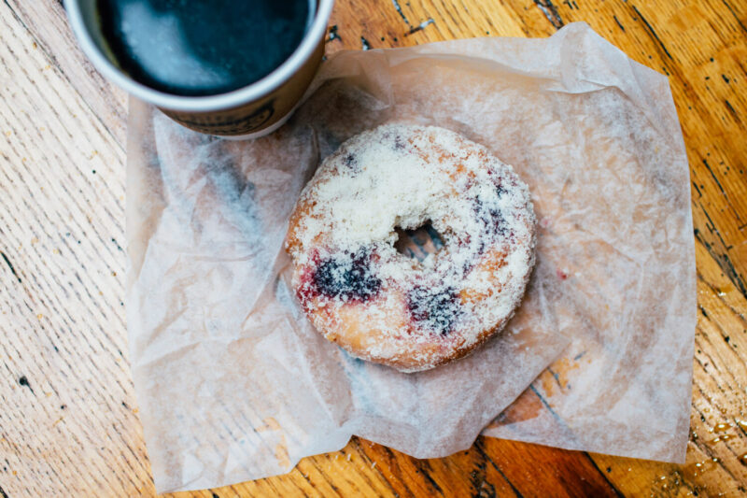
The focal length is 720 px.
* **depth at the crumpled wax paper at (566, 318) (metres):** 0.278
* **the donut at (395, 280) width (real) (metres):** 0.093
